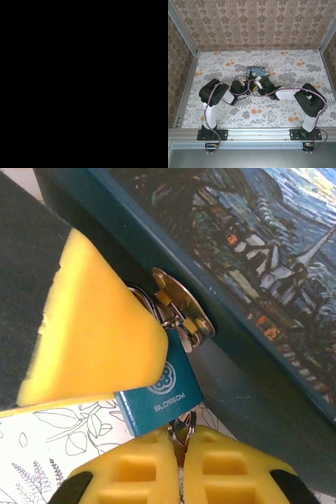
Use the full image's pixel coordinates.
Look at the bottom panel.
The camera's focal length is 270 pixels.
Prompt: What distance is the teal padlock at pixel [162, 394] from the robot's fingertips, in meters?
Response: It's 0.028 meters.

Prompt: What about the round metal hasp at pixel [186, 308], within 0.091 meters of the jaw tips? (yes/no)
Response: yes

